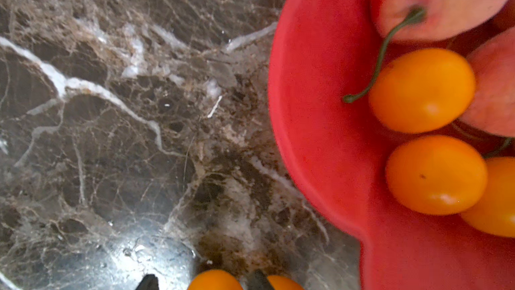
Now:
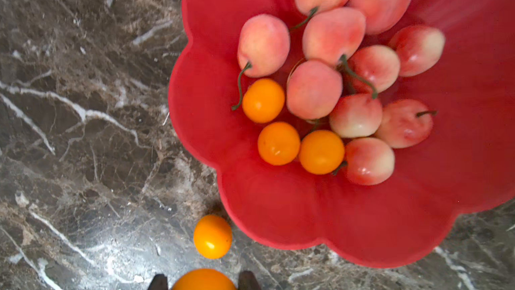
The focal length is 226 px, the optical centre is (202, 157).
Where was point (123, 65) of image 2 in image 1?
out of view
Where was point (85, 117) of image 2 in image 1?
[64, 91]
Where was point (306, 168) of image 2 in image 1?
[481, 225]
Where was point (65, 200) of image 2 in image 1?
[26, 234]
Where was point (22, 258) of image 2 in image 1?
out of view
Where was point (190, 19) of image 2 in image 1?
out of view
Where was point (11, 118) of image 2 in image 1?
out of view
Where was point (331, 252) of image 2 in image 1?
out of view
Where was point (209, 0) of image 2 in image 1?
out of view
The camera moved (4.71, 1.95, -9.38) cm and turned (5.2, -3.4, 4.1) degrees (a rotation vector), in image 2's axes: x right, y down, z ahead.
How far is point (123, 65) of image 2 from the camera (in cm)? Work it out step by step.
Same point in image 1: out of view, so can't triangulate
Depth ≈ 21.7 cm
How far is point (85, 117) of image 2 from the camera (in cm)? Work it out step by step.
Same point in image 1: (64, 91)
Lens distortion: small
Corrected for the turn = (64, 91) rotated by (-5.2, 3.4, -4.1) degrees = (81, 123)
Shift in y = 123 − 117 = 6 px, too small to triangulate
Depth ≈ 22.1 cm
